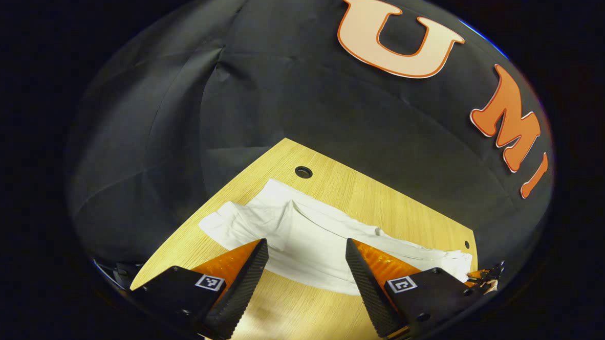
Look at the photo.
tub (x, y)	no tub in view
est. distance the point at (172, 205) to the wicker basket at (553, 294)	not in this picture
